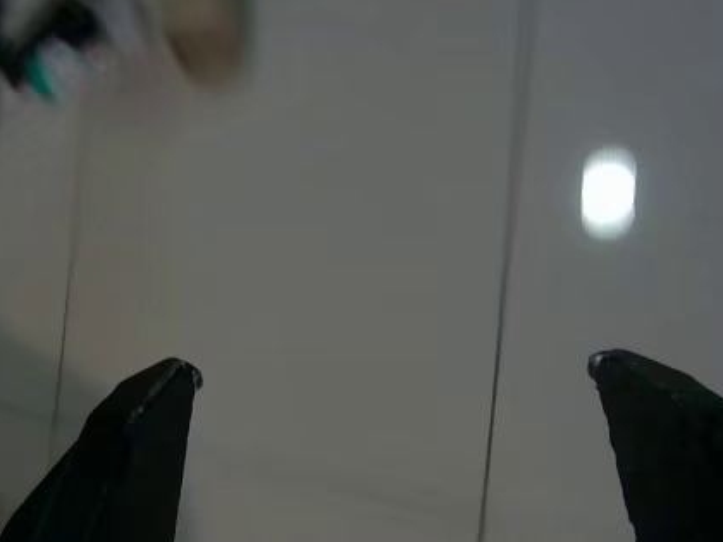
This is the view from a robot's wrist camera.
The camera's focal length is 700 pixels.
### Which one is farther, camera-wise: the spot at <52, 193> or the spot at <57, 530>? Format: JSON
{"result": "spot at <52, 193>"}

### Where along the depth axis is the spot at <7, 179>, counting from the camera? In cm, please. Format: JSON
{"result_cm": 89.5}

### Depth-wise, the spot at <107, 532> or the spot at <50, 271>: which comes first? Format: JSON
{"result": "spot at <107, 532>"}

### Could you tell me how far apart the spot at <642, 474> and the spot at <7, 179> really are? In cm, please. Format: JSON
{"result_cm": 95.3}

